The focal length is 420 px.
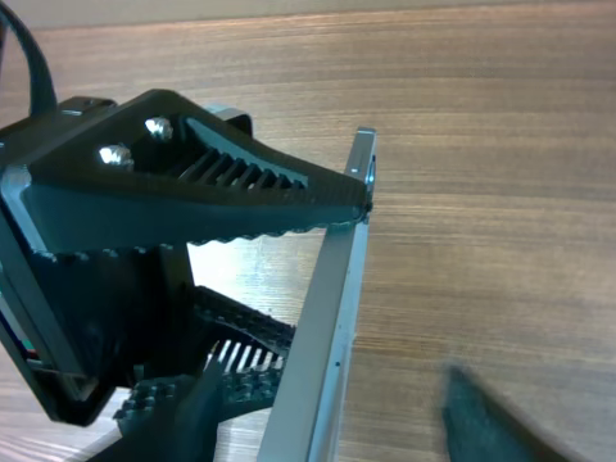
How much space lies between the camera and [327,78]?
18.66 inches

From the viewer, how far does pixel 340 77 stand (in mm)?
471

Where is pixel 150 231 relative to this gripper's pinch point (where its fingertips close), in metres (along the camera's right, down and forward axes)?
(-0.044, -0.034, 0.010)

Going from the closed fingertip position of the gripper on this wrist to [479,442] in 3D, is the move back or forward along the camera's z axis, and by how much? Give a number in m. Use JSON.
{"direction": "back", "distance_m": 0.023}

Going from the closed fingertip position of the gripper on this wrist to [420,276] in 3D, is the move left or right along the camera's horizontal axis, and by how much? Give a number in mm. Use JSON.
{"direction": "right", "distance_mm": 100}

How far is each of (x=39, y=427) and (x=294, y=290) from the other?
288 millimetres

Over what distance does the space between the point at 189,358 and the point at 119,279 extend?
0.04 metres

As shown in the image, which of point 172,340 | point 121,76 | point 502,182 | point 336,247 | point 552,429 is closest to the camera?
point 336,247

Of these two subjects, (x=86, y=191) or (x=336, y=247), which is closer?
(x=86, y=191)

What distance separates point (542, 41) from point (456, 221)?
0.738 ft

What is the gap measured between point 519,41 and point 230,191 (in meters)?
0.45

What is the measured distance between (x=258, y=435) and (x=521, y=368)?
23.9cm

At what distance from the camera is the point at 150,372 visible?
0.16 meters

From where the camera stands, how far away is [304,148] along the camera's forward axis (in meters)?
0.45

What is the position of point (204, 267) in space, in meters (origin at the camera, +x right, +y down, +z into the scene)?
(-0.106, 0.038, 0.438)

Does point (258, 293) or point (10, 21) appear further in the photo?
point (258, 293)

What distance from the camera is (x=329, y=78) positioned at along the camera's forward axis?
47.3 centimetres

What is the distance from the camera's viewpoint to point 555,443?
322mm

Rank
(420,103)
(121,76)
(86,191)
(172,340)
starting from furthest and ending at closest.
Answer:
(121,76)
(420,103)
(172,340)
(86,191)

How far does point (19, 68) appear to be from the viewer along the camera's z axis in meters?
0.59

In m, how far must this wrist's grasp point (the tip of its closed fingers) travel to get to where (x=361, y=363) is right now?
0.30

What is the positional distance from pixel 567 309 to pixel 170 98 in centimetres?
36.3

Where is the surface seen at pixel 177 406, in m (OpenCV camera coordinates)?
(-0.022, 0.030, 0.072)

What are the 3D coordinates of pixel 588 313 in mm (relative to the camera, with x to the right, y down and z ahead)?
(243, 72, 344)

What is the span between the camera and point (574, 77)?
1.340 feet

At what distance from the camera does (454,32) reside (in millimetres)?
455

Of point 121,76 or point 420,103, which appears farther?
point 121,76
